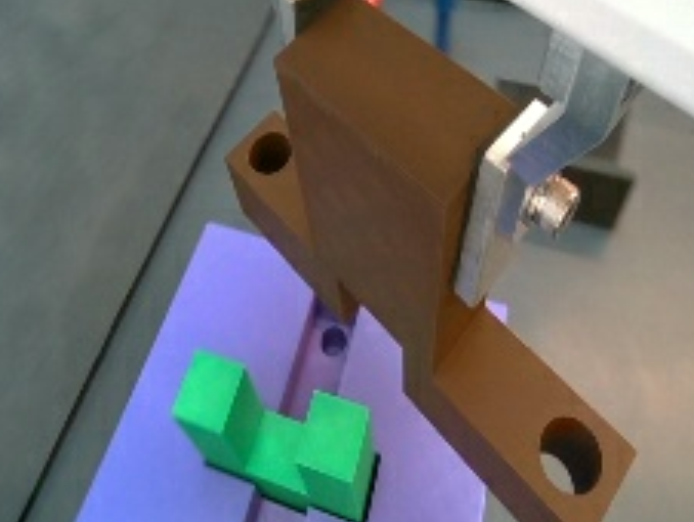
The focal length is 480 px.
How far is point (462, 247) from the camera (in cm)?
13.7
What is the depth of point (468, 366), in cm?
18.3
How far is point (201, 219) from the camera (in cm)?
44.9
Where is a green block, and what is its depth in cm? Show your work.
Location: (336, 459)
Opposite edges: (324, 507), (350, 403)
Span in pixels = √((350 − 324)² + (507 − 403)²) = 107 px
True span ≈ 5.4 cm
Distance from the camera = focal length × true span / span in pixels = 480 × 5.4 / 107 = 24.2 cm
